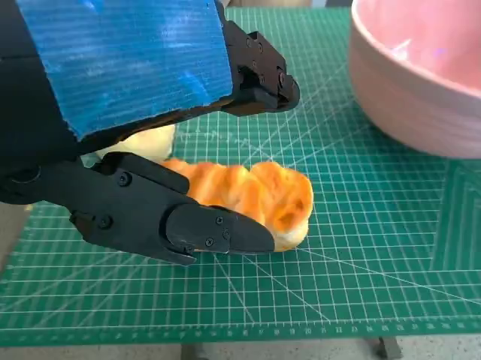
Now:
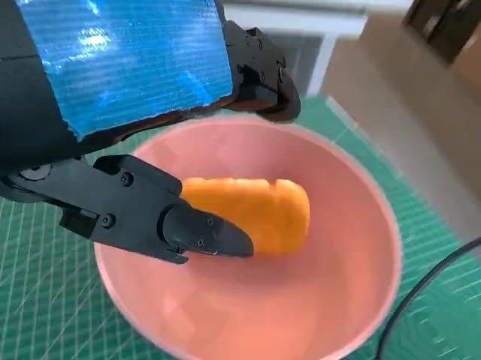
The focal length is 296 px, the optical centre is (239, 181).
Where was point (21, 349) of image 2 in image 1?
[250, 131]
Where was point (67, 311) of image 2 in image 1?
[279, 118]
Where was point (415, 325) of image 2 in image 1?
out of view
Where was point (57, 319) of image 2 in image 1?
[272, 121]
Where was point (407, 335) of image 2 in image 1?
out of view
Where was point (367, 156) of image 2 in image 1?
out of view
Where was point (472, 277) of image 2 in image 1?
out of view
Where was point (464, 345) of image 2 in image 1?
out of view
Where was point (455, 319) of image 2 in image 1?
out of view
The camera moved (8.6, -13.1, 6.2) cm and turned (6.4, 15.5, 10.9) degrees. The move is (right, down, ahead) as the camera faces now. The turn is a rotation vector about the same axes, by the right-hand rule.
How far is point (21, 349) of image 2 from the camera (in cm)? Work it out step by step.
Same point in image 1: (250, 131)
Lens distortion: small
Without the rotation = (250, 131) rotated by (-6.4, -15.5, -10.9) degrees = (163, 170)
Disparity in y = 170 − 349 = -179 px
Pixels from centre = 170 − 181 = -11 px
Depth = (focal length × move down − pixels from centre × move ahead) ÷ disparity = (296 × (-13.1) − (-11) × 6.2) ÷ (-179) = (-3877.6 − (-68.2)) ÷ (-179) = -3809.4 ÷ (-179) = 21.3 cm
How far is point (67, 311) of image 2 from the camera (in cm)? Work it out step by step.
Same point in image 1: (279, 118)
Lens distortion: small
Without the rotation = (279, 118) rotated by (-6.4, -15.5, -10.9) degrees = (189, 153)
Disparity in y = 153 − 311 = -158 px
Pixels from centre = 153 − 181 = -28 px
Depth = (focal length × move down − pixels from centre × move ahead) ÷ disparity = (296 × (-13.1) − (-28) × 6.2) ÷ (-158) = (-3877.6 − (-173.6)) ÷ (-158) = -3704 ÷ (-158) = 23.4 cm
